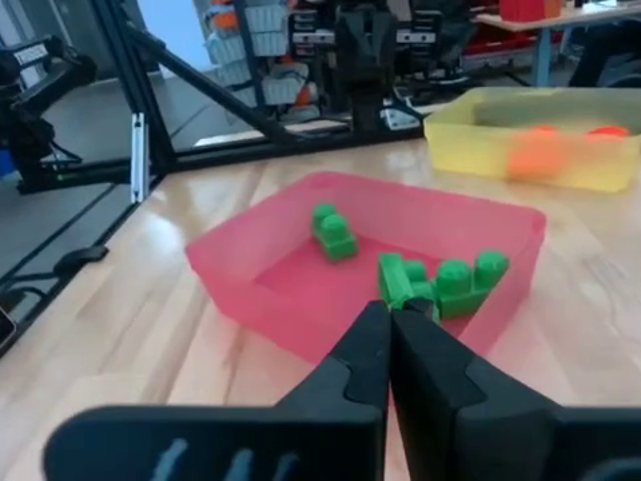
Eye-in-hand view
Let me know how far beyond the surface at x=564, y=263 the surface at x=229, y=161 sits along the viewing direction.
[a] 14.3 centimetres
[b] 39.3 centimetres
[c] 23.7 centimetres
b
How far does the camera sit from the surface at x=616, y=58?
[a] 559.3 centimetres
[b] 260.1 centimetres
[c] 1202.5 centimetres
b
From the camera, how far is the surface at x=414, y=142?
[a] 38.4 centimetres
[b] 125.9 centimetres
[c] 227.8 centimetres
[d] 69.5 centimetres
d
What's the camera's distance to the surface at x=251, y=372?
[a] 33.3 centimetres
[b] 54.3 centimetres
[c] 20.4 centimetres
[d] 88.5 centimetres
a
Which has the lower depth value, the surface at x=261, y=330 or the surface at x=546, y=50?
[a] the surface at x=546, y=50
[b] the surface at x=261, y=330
b
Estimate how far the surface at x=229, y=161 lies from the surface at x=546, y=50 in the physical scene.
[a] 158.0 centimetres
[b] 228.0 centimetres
b
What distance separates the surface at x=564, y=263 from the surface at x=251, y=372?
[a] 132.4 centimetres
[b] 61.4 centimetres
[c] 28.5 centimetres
c
